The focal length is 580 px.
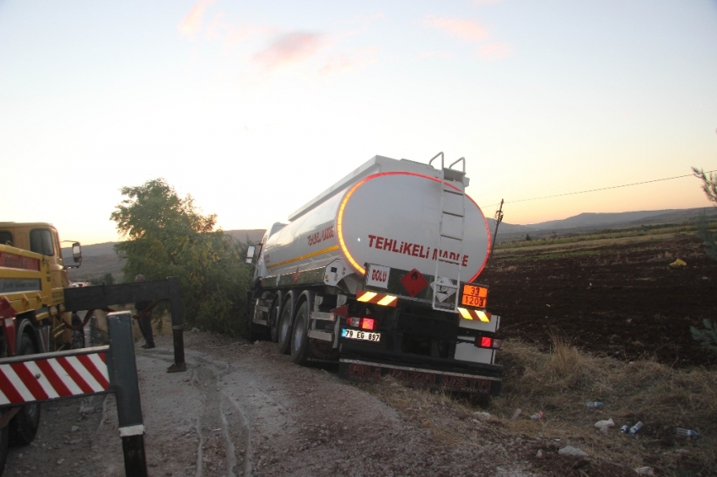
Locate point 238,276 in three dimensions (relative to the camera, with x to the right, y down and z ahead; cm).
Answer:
(-342, 109, 1642)

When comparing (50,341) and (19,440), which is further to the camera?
(50,341)

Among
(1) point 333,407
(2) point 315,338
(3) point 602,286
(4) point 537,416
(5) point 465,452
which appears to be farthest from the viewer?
(3) point 602,286

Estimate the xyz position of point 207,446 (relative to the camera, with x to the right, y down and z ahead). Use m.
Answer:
(-1.26, 1.75, 4.86)

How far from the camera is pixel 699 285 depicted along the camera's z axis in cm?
1989

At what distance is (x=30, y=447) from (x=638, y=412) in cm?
645

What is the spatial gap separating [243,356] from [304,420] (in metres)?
5.29

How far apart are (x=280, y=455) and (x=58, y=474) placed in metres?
1.68

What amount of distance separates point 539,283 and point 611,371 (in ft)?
61.1

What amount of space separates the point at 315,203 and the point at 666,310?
9.60 meters

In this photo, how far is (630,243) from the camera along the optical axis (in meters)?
52.2

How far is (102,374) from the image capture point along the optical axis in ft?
10.3

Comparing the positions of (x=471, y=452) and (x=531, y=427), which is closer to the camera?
(x=471, y=452)

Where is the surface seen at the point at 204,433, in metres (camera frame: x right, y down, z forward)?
(-1.39, 1.77, 5.23)

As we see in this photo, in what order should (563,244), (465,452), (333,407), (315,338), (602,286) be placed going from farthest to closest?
(563,244), (602,286), (315,338), (333,407), (465,452)

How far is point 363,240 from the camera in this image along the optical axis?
7.95 meters

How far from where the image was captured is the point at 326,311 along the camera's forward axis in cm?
866

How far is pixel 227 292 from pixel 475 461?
1266 centimetres

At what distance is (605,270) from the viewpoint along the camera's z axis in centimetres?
3002

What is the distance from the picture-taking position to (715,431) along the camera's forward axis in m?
5.94

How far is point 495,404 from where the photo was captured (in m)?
8.00

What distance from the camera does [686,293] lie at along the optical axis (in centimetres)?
1778

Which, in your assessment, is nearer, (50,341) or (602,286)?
(50,341)
